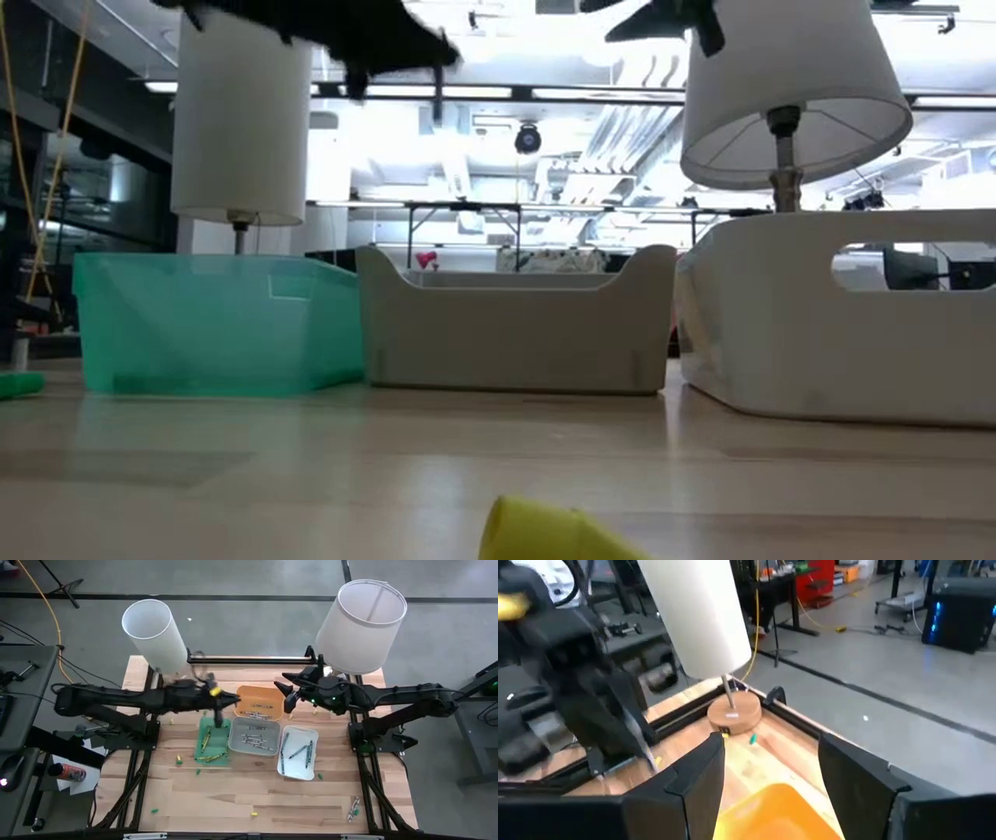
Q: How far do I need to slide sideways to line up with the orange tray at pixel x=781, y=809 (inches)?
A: Right: 1.5 inches.
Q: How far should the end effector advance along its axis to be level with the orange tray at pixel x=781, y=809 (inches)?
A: 8.8 inches.
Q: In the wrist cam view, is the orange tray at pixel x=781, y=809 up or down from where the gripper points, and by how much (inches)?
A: Down: 9.9 inches.
